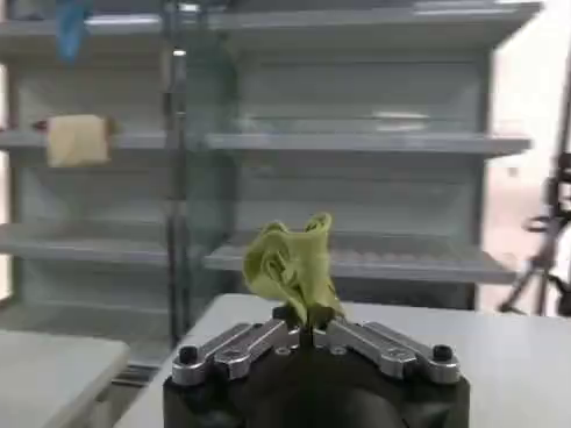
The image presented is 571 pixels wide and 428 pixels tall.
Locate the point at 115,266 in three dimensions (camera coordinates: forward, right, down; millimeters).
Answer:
(1564, -700, 218)

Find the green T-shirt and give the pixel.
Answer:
(293, 270)

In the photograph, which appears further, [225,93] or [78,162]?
[225,93]

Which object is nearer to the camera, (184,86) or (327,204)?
(184,86)

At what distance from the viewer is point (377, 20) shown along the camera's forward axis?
3.407 feet

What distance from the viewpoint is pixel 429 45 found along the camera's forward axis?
126.7 centimetres

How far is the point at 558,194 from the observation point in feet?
3.104

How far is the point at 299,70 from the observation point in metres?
1.430

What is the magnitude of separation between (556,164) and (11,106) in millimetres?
1962

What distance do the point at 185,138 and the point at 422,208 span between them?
0.893m

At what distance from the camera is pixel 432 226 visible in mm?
1434

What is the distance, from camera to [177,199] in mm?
1050

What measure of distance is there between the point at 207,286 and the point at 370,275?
1.692 ft

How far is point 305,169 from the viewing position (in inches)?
57.49

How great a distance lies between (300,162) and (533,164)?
84.7 centimetres

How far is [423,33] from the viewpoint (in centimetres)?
113.4

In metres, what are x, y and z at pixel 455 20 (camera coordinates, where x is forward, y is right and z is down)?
(1.028, 0.452, -0.516)

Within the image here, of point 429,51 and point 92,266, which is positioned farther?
point 92,266
